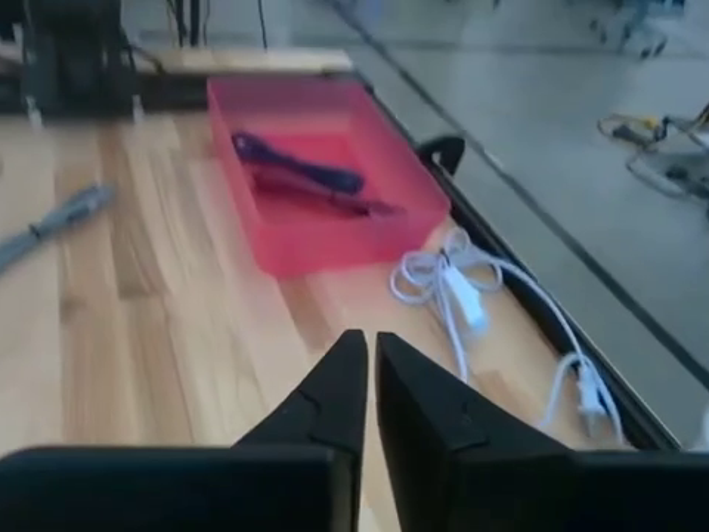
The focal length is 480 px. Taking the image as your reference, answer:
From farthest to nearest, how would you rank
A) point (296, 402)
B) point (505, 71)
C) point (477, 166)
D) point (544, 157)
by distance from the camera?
point (505, 71), point (544, 157), point (477, 166), point (296, 402)

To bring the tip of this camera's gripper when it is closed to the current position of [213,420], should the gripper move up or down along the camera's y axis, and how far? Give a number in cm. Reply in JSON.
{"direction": "down", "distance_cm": 8.6}

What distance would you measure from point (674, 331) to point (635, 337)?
0.207 metres

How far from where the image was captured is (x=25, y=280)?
0.364m

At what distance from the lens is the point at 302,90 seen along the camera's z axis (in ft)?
1.952

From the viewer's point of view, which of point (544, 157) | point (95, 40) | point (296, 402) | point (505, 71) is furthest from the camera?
point (505, 71)

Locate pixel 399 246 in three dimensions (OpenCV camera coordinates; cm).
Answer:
(4.1, -1.9, 45.6)

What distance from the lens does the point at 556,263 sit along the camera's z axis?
6.944ft

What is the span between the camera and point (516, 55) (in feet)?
12.637

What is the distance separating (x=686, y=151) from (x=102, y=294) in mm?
3622

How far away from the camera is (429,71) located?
3280 millimetres

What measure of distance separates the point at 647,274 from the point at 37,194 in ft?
7.855

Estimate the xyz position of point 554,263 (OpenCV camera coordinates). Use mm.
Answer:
(851, -9, 2114)

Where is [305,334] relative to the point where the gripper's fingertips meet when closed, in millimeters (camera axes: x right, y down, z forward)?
(-45, 37, 283)

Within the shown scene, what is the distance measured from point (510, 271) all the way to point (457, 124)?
250.2 cm

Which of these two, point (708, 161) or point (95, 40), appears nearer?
point (95, 40)

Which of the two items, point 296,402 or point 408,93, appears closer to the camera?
point 296,402

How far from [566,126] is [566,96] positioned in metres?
0.478

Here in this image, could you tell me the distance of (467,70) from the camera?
11.291 ft

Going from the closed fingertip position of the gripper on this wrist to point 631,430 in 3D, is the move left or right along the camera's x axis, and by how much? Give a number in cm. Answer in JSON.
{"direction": "right", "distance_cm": 21.2}

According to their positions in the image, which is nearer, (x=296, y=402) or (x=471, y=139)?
(x=296, y=402)

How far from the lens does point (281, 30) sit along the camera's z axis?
313.6 cm

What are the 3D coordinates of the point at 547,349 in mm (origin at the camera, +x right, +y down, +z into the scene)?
(173, 75, 444)

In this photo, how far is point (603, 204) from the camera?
2.555 m

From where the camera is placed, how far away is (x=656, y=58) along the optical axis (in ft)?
14.955

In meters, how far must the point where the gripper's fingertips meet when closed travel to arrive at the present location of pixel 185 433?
0.252

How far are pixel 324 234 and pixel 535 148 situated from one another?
2729 mm
